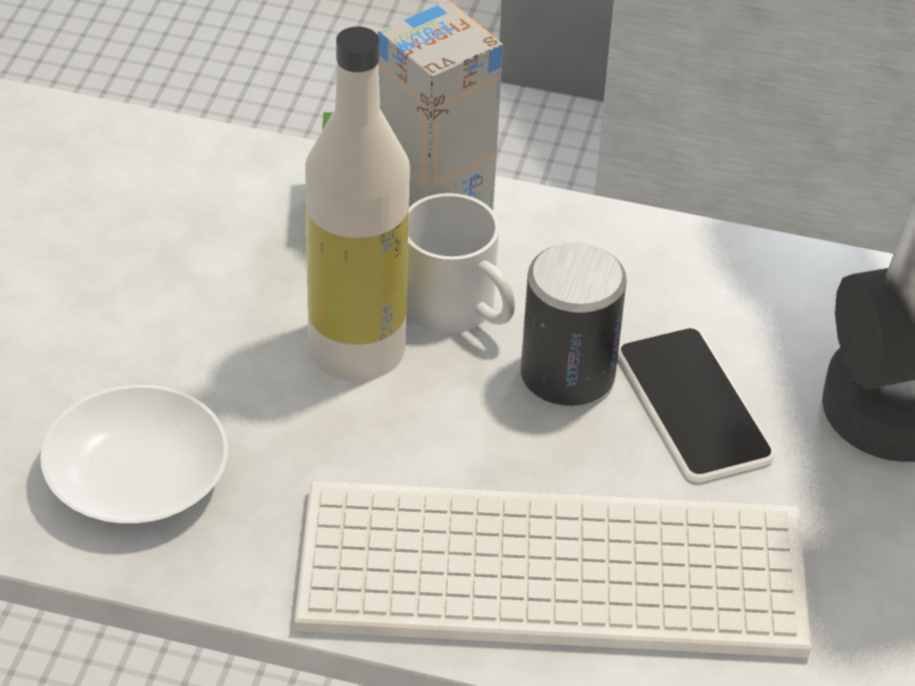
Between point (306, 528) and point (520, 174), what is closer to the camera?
point (306, 528)

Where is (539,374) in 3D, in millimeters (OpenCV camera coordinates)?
(62, 24, 1745)

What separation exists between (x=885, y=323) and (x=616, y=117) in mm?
1456

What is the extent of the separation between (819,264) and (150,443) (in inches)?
22.42

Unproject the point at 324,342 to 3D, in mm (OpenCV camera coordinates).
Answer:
(-101, 0, 1755)

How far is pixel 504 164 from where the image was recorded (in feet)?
11.13

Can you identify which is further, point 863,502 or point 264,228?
point 264,228

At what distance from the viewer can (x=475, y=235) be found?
6.001ft

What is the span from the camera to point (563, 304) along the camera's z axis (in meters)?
1.69

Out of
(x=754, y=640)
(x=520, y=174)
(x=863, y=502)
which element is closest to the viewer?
(x=754, y=640)

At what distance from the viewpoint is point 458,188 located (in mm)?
1827

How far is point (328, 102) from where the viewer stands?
3483 millimetres

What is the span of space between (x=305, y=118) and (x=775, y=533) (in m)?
1.92

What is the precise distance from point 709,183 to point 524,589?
1.58 m

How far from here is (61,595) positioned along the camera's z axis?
162.3 centimetres

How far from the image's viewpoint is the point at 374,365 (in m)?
1.77

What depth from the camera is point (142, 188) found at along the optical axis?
1.92 meters
